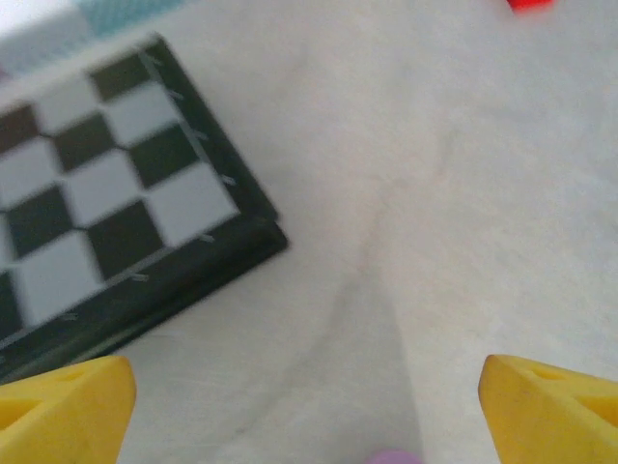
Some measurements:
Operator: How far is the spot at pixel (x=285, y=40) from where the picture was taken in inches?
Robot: Estimated at 12.5 inches.
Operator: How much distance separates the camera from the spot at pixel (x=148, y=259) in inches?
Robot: 7.9 inches from the camera.
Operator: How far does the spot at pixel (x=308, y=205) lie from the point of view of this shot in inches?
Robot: That's 9.9 inches.
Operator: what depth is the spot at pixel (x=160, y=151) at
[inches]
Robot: 9.0 inches.
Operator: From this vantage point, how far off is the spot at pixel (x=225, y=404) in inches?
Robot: I'd say 8.1 inches.
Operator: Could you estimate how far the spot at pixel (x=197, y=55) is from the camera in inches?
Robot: Somewhere near 12.7 inches.
